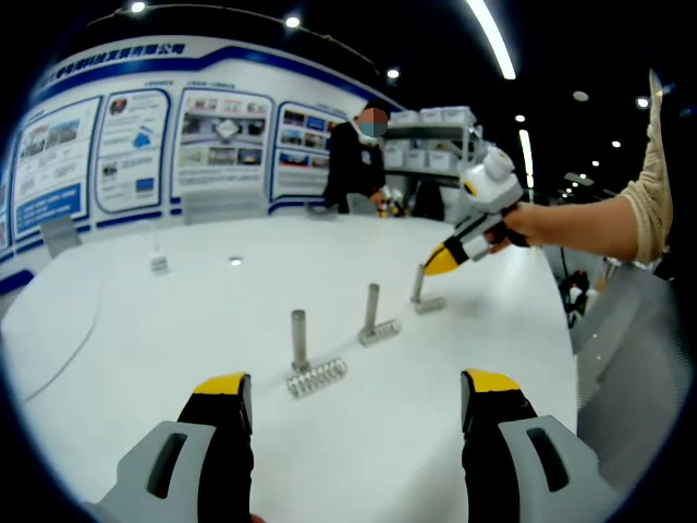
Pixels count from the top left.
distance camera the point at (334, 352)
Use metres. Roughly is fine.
0.22
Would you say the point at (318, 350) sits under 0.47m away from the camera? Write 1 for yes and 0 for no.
1
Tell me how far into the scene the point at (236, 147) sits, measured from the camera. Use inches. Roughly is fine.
67
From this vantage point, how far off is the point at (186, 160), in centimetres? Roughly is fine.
142
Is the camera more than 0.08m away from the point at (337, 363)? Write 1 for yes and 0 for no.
1
